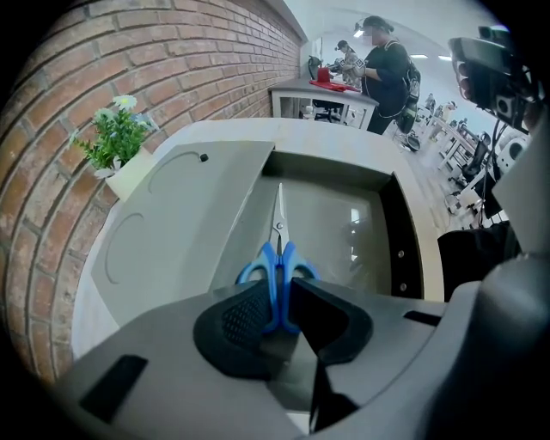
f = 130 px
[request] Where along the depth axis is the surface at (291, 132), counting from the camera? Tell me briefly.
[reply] 25.7 cm, roughly.
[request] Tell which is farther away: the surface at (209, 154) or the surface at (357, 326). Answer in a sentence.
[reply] I'd go with the surface at (209, 154).
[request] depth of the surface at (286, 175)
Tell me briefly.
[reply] Roughly 17.4 cm.
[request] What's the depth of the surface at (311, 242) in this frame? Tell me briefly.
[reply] About 13.0 cm from the camera.
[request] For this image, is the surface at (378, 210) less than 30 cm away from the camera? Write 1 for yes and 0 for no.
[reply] 1
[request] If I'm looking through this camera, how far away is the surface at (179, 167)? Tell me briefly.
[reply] 14.0 cm or so.
